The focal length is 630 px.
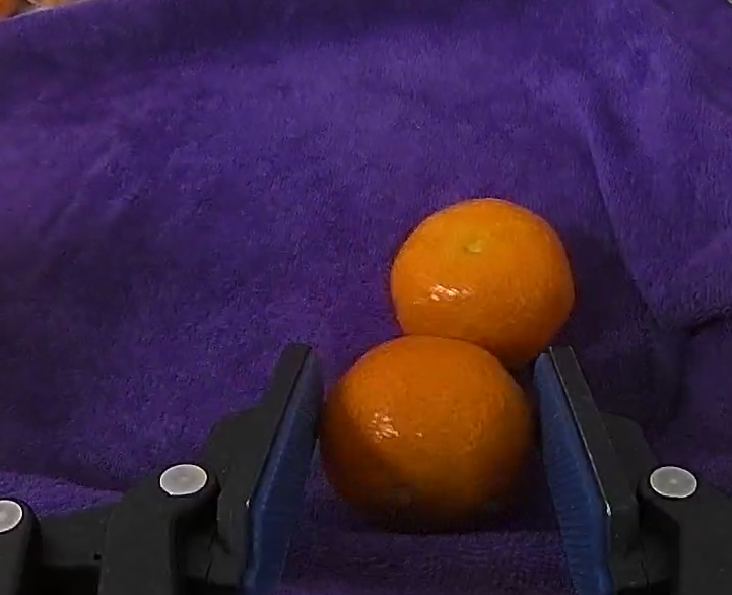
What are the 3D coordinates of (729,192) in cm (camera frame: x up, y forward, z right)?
(2.2, 12.5, 8.4)

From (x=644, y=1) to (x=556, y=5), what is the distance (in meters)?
0.04

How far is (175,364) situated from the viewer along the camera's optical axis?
0.17 metres

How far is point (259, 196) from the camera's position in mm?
196

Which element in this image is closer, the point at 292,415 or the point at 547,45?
the point at 292,415

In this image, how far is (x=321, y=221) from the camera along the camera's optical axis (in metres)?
0.19

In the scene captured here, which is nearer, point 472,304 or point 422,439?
point 422,439

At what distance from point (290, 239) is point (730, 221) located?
0.12 meters

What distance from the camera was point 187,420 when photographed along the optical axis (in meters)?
0.16

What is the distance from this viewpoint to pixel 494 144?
0.19 meters

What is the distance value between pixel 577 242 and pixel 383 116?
0.08m

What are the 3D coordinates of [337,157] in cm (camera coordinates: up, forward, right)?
(4.5, 20.0, -1.0)

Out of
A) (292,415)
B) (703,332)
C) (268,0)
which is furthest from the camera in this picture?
(268,0)

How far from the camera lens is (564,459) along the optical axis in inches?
3.52

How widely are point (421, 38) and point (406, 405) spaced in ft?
0.54

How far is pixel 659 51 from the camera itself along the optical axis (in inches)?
6.26

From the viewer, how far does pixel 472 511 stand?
10.4 centimetres

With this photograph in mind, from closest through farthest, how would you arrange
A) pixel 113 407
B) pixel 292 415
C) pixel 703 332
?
pixel 292 415
pixel 703 332
pixel 113 407

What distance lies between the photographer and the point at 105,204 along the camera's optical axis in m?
0.21

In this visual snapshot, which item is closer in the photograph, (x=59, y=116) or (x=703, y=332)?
(x=703, y=332)

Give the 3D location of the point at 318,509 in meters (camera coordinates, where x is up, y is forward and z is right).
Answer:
(-0.048, 0.135, -0.011)

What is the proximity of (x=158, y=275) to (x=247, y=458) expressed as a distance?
11.3 cm

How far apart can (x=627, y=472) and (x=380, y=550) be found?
0.04 meters
